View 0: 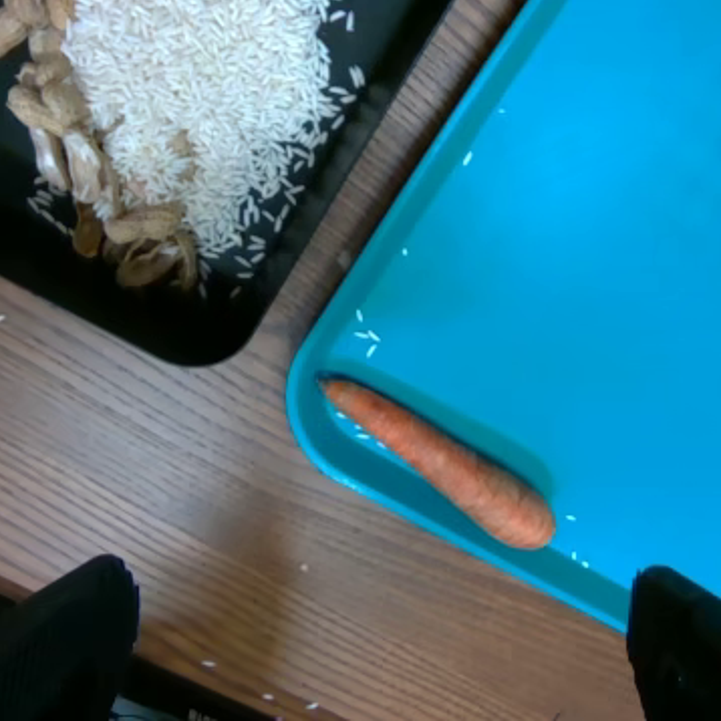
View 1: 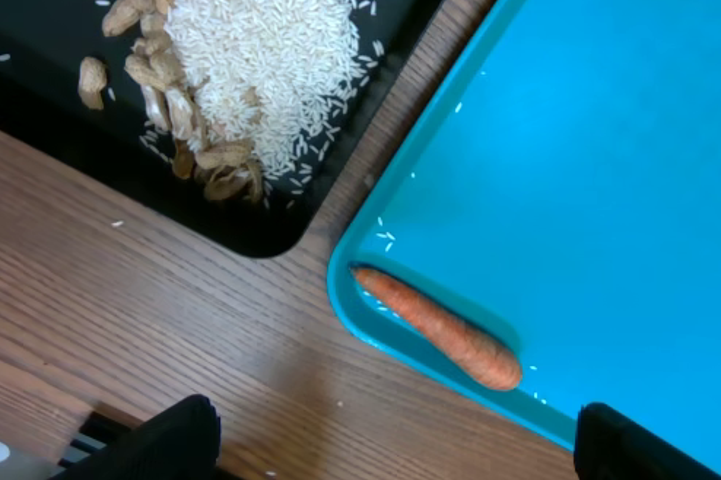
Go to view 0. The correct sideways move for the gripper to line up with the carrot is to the right.
